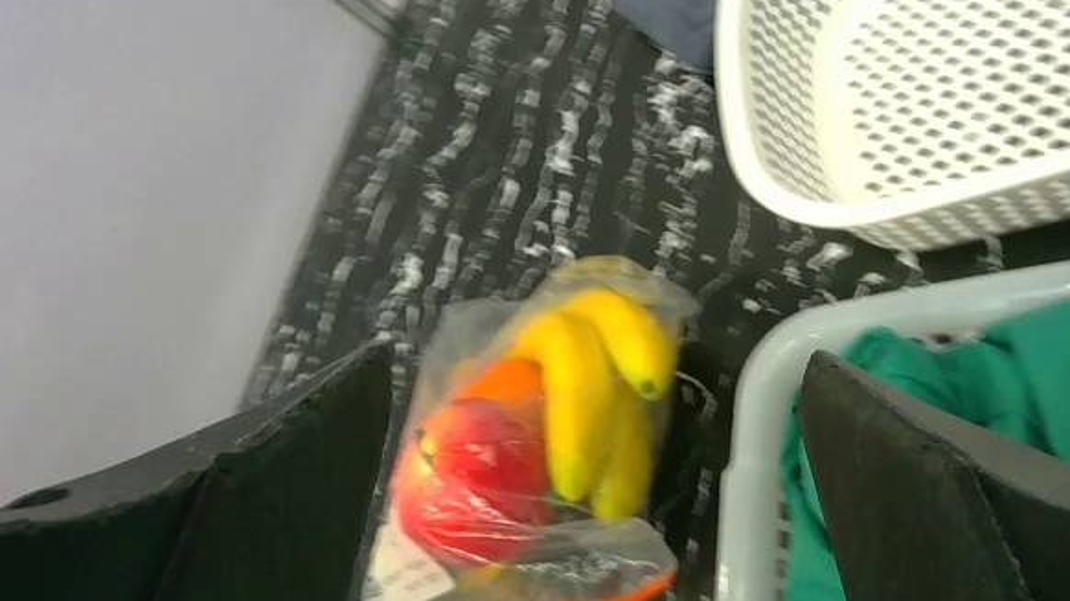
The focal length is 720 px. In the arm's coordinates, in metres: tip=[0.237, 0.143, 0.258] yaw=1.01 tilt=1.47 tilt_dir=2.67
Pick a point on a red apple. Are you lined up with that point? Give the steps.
Red apple: pixel (471, 486)
Going straight down, the gripper lands at: (942, 551)
Offset right in the picture ≈ -0.168 m
Offset up in the picture ≈ 0.032 m
Picture right, in the arm's axes = (cos(yaw), sin(yaw)) = (cos(1.01), sin(1.01)) = (0.532, 0.847)
Picture up, in the arm's axes = (-sin(yaw), cos(yaw)) = (-0.847, 0.532)
Move = offset right × picture right + offset up × picture up = -0.168 × (0.532, 0.847) + 0.032 × (-0.847, 0.532) = (-0.116, -0.125) m
Goal = tip + move = (0.237, 0.143) + (-0.116, -0.125) = (0.121, 0.018) m
Distance to move = √((-0.116)² + (-0.125)²) = 0.171 m
Lined up (within 0.02 m)? 0.171 ≥ 0.02, so no
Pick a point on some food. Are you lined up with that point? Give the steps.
Food: pixel (644, 350)
Going straight down, the gripper lands at: (942, 551)
Offset right in the picture ≈ -0.104 m
Offset up in the picture ≈ 0.102 m
Picture right, in the arm's axes = (cos(yaw), sin(yaw)) = (cos(1.01), sin(1.01)) = (0.532, 0.847)
Picture up, in the arm's axes = (-sin(yaw), cos(yaw)) = (-0.847, 0.532)
Move = offset right × picture right + offset up × picture up = -0.104 × (0.532, 0.847) + 0.102 × (-0.847, 0.532) = (-0.142, -0.034) m
Goal = tip + move = (0.237, 0.143) + (-0.142, -0.034) = (0.095, 0.109) m
Distance to move = √((-0.142)² + (-0.034)²) = 0.146 m
Lined up (within 0.02 m)? 0.146 ≥ 0.02, so no
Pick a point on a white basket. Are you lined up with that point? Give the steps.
White basket: pixel (945, 26)
Going straight down, the gripper lands at: (942, 551)
Offset right in the picture ≈ 0.074 m
Offset up in the picture ≈ 0.273 m
Picture right, in the arm's axes = (cos(yaw), sin(yaw)) = (cos(1.01), sin(1.01)) = (0.532, 0.847)
Picture up, in the arm's axes = (-sin(yaw), cos(yaw)) = (-0.847, 0.532)
Move = offset right × picture right + offset up × picture up = 0.074 × (0.532, 0.847) + 0.273 × (-0.847, 0.532) = (-0.192, 0.208) m
Goal = tip + move = (0.237, 0.143) + (-0.192, 0.208) = (0.045, 0.351) m
Distance to move = √((-0.192)² + 0.208²) = 0.283 m
Lined up (within 0.02 m)? 0.283 ≥ 0.02, so no
